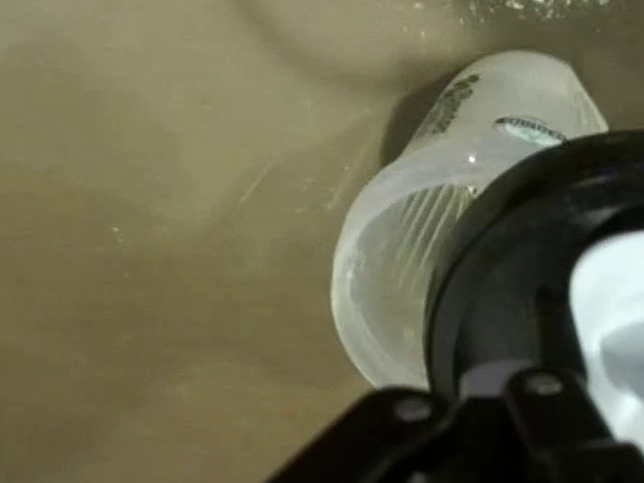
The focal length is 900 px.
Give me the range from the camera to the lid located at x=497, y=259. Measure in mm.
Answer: 180 millimeters
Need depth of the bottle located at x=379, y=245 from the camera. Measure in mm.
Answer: 257 millimeters
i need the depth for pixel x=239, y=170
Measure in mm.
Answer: 409 millimeters
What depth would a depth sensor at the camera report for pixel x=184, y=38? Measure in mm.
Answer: 385 millimeters
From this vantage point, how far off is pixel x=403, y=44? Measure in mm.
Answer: 359 millimeters
